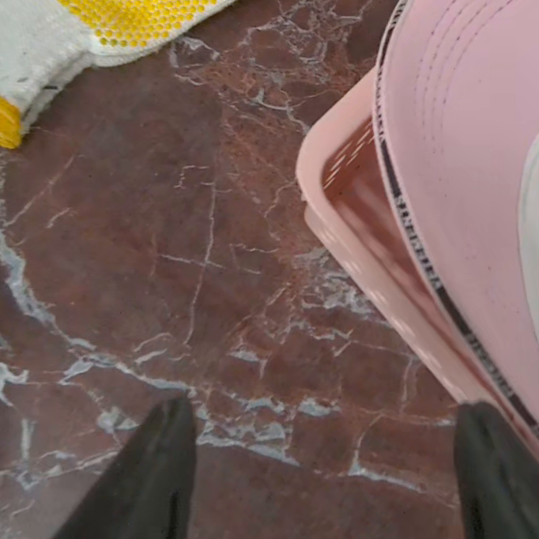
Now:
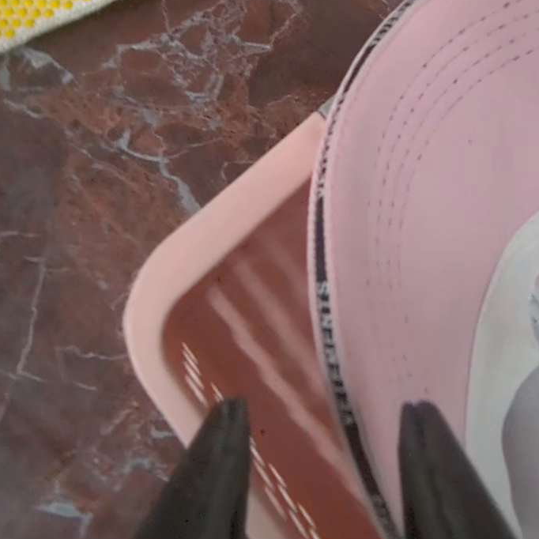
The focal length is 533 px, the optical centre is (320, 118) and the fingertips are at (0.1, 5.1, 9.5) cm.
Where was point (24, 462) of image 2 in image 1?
[217, 323]
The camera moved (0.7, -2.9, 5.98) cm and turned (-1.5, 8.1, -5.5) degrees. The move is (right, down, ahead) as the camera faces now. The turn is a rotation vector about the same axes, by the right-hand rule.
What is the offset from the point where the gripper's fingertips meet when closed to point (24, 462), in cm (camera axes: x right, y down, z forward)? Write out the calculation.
Same point in image 1: (217, 323)
Lens distortion: small
Without the rotation = (217, 323) rotated by (1.5, -8.1, 5.5) degrees = (118, 300)
Disparity in y = 300 − 462 = -162 px
Pixels from centre = 300 − 118 = 182 px
Depth = (focal length × move down − pixels from centre × move ahead) / disparity = (533 × (-2.9) − 182 × 5.98) / (-162) = (-1545.7 − 1088.36) / (-162) = -2634.06 / (-162) = 16.3 cm
Right of the camera ≈ -9.1 cm
Down from the camera ≈ 9.8 cm
From the fingertips = (right, down, depth) − fingertips = (-9.1, 9.8, 16.3) − (0.1, 5.1, 9.5) = (-9.2, 4.7, 6.8) cm
Is that point where the fingertips would close? no
